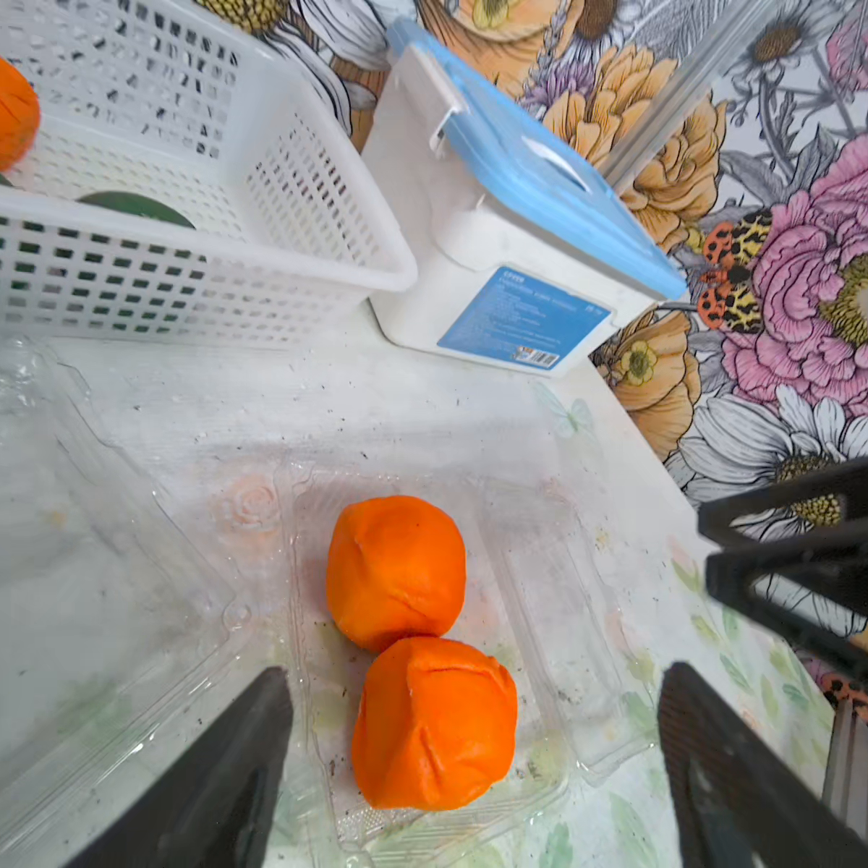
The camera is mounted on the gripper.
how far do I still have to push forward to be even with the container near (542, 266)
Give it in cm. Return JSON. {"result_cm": 36.7}
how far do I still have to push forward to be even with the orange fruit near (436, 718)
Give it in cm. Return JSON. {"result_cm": 7.0}
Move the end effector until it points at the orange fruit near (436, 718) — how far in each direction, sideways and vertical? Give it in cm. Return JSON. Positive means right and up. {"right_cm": -1.9, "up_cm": -11.3}
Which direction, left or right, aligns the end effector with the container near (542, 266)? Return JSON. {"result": "right"}
